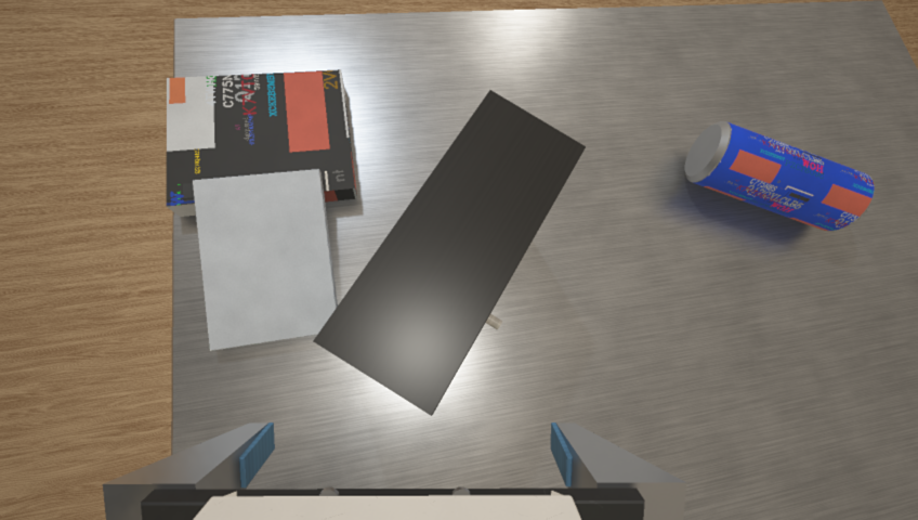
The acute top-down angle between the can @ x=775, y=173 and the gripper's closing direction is 18 deg.
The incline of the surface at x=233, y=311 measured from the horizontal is 11 deg.
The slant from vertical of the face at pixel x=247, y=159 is 90 deg.
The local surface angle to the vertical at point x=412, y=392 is 90 deg.
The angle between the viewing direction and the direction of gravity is 17 deg.
